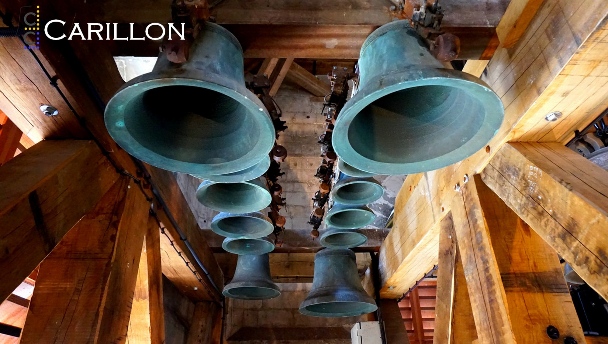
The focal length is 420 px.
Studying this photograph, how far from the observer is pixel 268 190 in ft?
8.79

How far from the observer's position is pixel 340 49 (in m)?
2.10

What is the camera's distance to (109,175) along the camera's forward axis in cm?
232

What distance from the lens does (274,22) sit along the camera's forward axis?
6.53 feet

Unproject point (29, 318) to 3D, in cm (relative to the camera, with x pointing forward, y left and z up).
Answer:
(191, 124, -67)

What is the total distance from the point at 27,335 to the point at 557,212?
2.34 m

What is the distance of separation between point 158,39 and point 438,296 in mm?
2382

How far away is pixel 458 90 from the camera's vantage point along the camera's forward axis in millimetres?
1903

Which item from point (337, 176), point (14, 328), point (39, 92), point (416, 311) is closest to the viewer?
point (39, 92)

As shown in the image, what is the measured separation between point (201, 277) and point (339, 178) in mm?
2082

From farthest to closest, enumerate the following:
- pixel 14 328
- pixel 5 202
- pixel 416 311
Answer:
pixel 416 311
pixel 14 328
pixel 5 202

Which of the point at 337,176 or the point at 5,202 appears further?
the point at 337,176

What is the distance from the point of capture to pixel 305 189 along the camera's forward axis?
611 centimetres

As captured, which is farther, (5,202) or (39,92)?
(39,92)

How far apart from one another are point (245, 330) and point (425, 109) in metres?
4.34

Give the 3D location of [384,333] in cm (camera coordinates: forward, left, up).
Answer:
(441, -84, -170)

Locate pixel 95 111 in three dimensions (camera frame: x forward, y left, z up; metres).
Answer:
(2.15, 1.06, 0.31)

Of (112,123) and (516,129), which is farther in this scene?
(516,129)

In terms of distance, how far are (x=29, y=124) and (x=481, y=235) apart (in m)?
2.33

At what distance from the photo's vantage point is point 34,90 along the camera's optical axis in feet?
6.06

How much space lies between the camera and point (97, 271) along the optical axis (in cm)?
211

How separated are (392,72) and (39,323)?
74.1 inches

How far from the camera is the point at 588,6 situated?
5.06 feet
